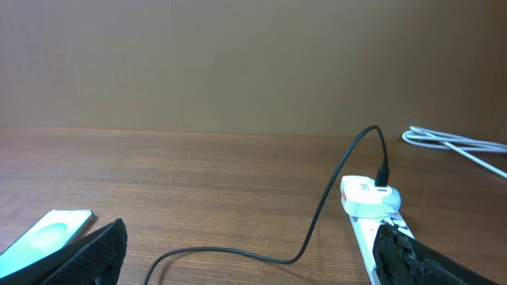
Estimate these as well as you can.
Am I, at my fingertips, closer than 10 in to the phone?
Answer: no
